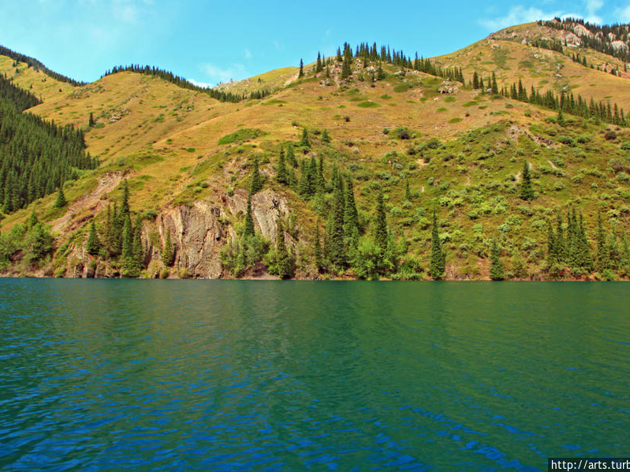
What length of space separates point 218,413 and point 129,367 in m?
9.36

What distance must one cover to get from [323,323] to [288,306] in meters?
13.5

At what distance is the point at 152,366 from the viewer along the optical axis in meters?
22.8

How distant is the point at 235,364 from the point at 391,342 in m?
12.3

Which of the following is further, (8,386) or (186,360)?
(186,360)

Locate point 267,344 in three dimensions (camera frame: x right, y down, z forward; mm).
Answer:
(-3514, 8109, 28346)

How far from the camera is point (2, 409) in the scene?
16.2 meters

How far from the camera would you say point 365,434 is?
47.2 feet

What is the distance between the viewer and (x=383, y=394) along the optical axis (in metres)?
18.7

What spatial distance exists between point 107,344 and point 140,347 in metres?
2.80

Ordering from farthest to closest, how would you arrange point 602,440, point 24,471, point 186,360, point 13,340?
1. point 13,340
2. point 186,360
3. point 602,440
4. point 24,471

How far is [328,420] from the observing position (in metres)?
15.7

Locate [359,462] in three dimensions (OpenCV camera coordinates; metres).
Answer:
(1.44, 7.29, 12.29)

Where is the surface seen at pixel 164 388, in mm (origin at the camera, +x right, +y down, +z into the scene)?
(-7513, 7657, 19047)

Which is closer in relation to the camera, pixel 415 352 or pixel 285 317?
pixel 415 352

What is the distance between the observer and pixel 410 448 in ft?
43.5

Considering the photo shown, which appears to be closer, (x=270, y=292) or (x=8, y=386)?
(x=8, y=386)

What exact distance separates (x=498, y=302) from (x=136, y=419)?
50694 mm

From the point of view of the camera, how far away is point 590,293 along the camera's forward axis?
66.3 metres

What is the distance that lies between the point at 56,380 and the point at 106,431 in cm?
806

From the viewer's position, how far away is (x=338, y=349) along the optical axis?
27.1 m

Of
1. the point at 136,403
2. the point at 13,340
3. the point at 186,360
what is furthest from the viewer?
the point at 13,340

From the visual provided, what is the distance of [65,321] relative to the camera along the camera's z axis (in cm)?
3710
